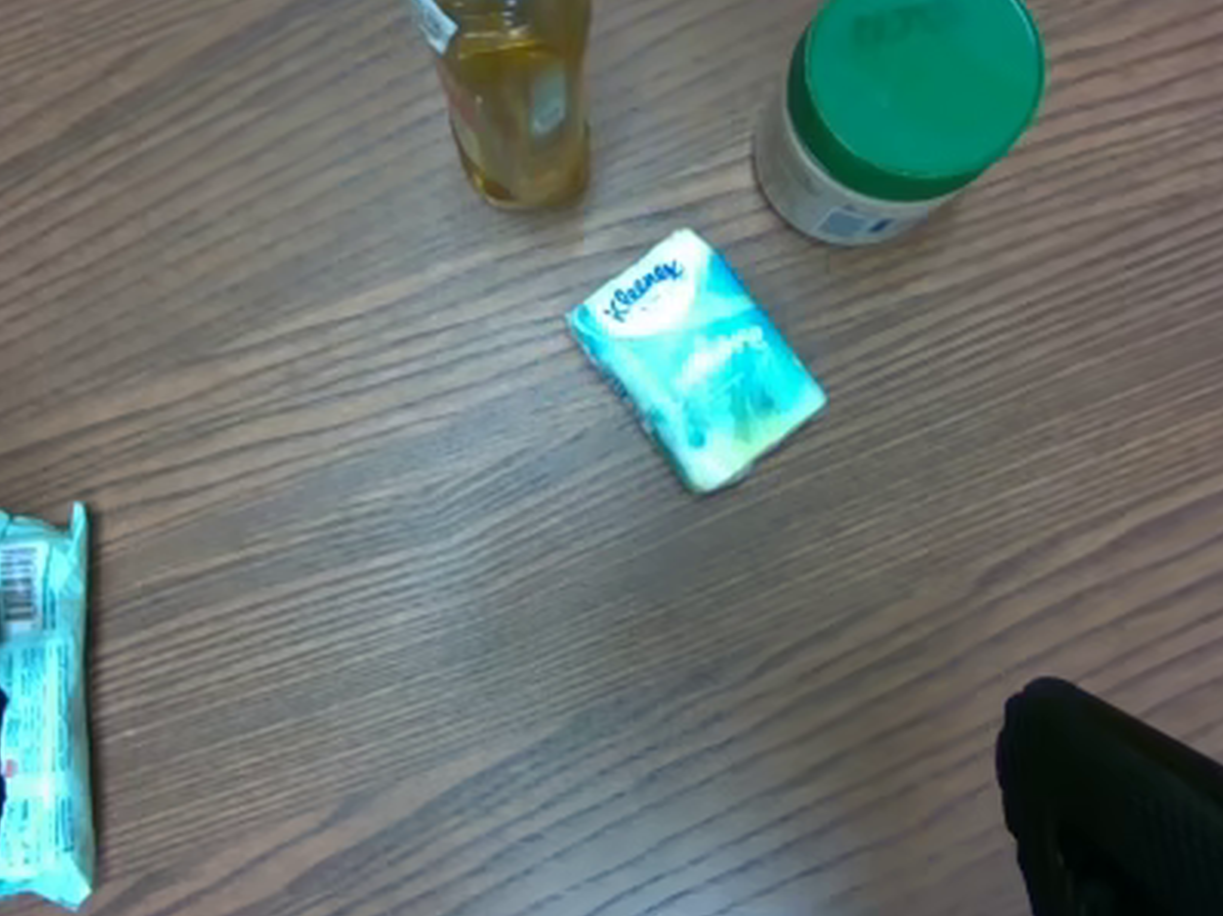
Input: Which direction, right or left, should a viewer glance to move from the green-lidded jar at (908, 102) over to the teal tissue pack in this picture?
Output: left
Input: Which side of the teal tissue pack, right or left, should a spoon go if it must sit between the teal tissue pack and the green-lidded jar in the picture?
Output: right
